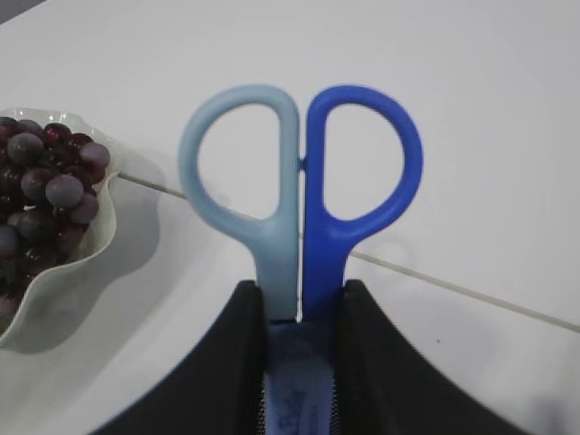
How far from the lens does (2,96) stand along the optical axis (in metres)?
0.512

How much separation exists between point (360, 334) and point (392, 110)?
4.8 cm

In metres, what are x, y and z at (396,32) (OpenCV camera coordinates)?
(0.113, -0.196, 0.509)

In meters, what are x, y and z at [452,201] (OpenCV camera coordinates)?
(0.112, -0.011, 0.334)

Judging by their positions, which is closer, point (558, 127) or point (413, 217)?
point (413, 217)

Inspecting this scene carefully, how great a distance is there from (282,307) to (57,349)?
9.09 inches

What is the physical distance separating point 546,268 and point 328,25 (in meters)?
0.364

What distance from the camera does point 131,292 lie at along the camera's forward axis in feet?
1.038

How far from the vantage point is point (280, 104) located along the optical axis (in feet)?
0.333

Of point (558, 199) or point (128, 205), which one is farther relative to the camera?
point (128, 205)

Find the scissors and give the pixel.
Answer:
(300, 186)

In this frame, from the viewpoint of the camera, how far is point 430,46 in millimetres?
482

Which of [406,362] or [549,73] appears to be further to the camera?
[549,73]

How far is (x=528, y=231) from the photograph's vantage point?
1.014ft

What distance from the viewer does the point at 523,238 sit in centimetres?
30.6

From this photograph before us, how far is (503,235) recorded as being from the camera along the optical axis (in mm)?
309

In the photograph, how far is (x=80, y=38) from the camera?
0.587 m

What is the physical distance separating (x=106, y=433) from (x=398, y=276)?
0.250 metres
